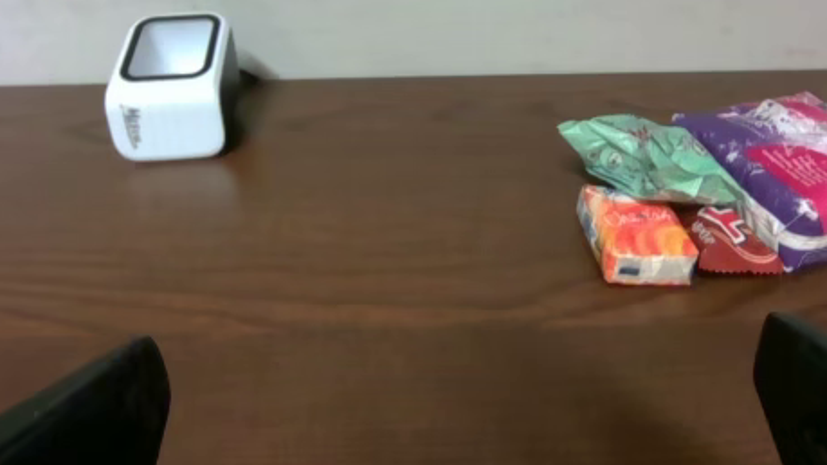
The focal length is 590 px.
Prompt: What's the actual width across the green packet seen at <642, 155> (cm)? Leave out the unit.
Response: 4.9

Prompt: Please work out how wide the small orange packet seen at <635, 231> is. Answer in cm. Leave out the unit.
Response: 5.9

Prompt: Give the true size of the green packet seen at <642, 155> along its longest axis. Answer in cm. Leave out the unit.
Response: 10.8

Prompt: What's the distance between the small orange packet seen at <635, 231> and the green packet seen at <642, 155> (cm)? Leave out the unit.
Response: 5.7

Prompt: Can you tell how far the small orange packet seen at <635, 231> is from the camera (cm)? Leave out the unit.
Response: 34.5

